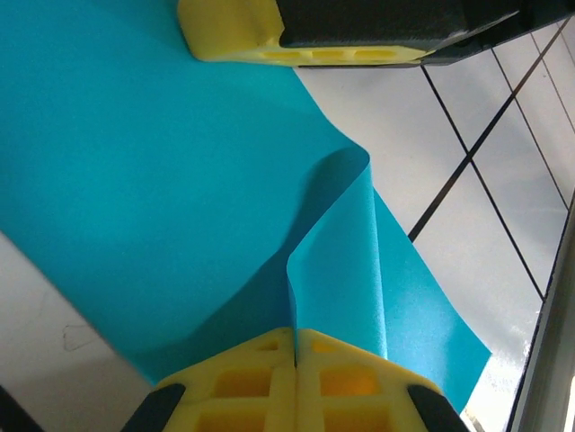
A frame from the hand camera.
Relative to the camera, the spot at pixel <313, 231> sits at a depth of 111 millimetres.
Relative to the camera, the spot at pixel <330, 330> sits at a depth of 103 millimetres.
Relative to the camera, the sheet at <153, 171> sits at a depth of 89 millimetres.
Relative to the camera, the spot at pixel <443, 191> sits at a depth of 167 millimetres.
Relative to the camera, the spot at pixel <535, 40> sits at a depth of 309 millimetres.
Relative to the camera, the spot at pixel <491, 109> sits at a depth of 221 millimetres.
